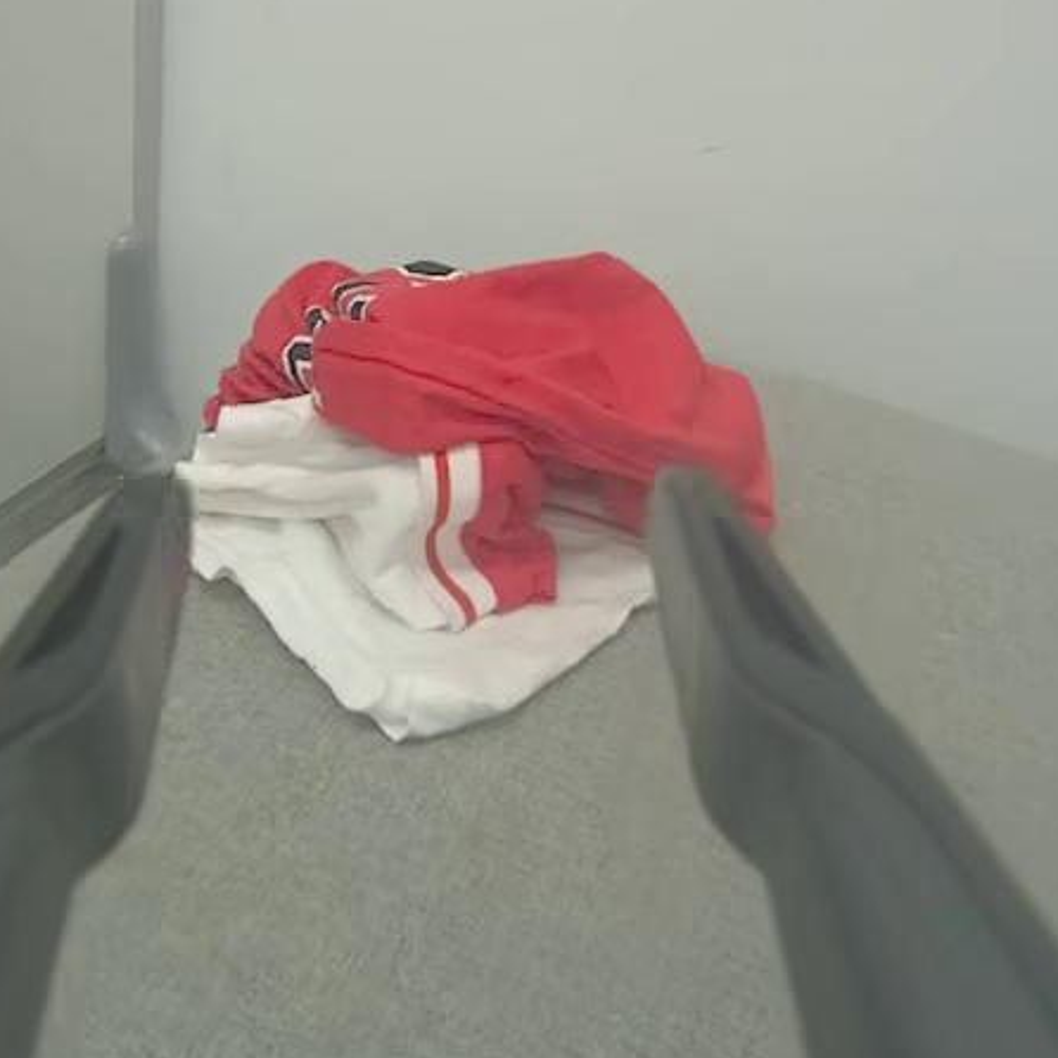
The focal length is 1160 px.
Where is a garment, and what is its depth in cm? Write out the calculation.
Location: (323, 534)
Endpoints: (212, 430), (562, 670)
Span in pixels = √((562 - 212)² + (670 - 430)²) = 424 px
Physical span ≈ 13.2 cm
Distance = focal length × physical span / span in pixels = 1160 × 13.2 / 424 = 36.1 cm
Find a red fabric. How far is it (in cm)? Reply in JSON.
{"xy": [532, 361], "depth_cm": 33.9}
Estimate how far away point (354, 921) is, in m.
0.26
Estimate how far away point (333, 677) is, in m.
0.31
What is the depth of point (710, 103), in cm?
67.7
